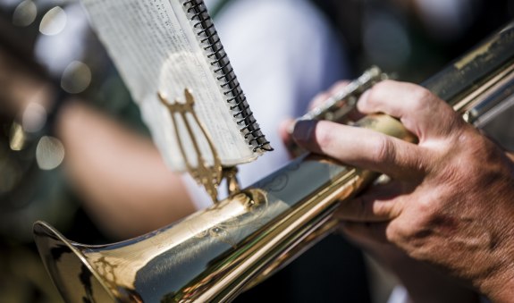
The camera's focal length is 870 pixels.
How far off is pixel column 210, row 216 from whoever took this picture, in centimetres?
51.0

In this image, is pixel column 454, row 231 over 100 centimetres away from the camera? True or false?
false

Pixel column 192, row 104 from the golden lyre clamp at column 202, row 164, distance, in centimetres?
4.7

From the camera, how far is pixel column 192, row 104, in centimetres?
50.9

